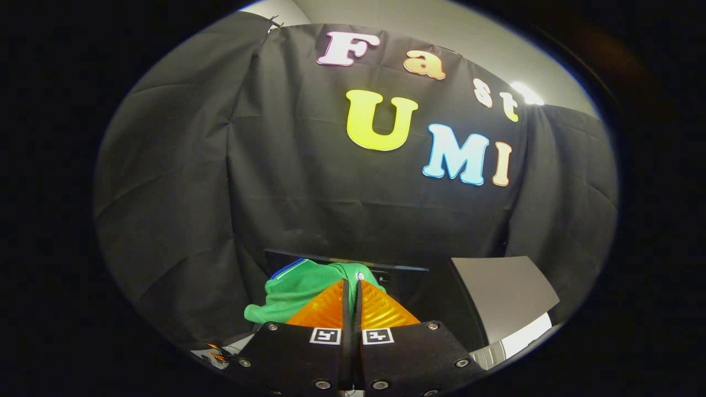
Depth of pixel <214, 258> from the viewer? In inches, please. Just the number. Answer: 21.3
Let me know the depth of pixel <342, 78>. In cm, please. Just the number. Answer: 60.2
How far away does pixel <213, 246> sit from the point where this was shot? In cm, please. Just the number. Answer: 53.6
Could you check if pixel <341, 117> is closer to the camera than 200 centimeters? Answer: yes
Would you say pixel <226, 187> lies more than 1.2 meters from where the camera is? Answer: no
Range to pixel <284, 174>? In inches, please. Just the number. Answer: 27.4
